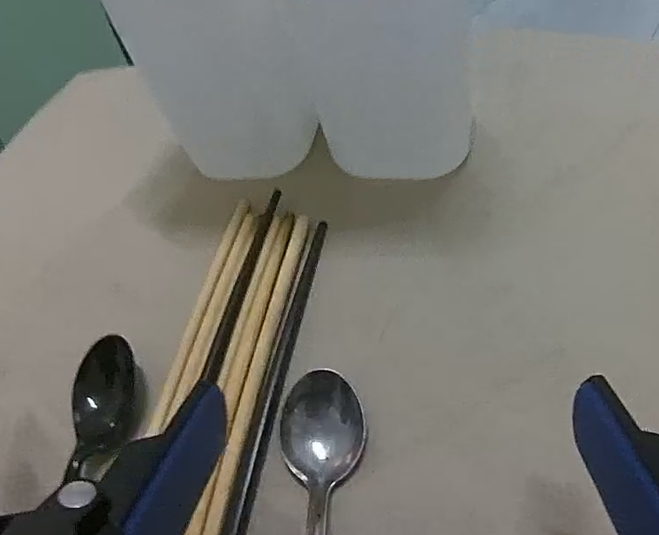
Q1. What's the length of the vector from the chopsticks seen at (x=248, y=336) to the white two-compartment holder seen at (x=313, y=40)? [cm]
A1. 11.1 cm.

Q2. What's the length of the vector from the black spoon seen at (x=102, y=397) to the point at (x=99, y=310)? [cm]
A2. 6.2 cm.

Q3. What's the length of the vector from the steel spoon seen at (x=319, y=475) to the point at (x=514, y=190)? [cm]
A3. 14.1 cm.

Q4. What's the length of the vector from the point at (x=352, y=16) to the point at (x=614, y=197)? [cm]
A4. 13.1 cm.

